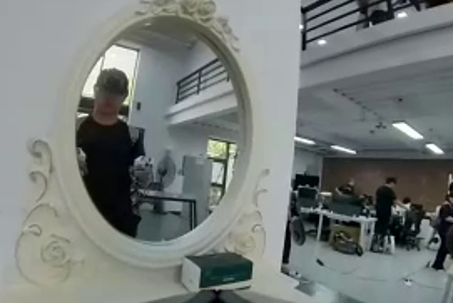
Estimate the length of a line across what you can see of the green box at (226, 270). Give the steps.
Physical size ≈ 17.5 cm
Edges: (180, 274), (252, 269)
Size in the image = √((252 - 180)² + (274 - 269)²) = 72 px
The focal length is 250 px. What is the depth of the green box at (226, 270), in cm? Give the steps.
Depth = focal length · physical size / size in the image = 250 · 17.5 / 72 = 60.8 cm
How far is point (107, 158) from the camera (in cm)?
52.7
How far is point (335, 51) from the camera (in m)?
2.40
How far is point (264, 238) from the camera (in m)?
0.76
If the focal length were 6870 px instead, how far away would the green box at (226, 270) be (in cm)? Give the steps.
Depth = focal length · physical size / size in the image = 6870 · 17.5 / 72 = 1669.8 cm
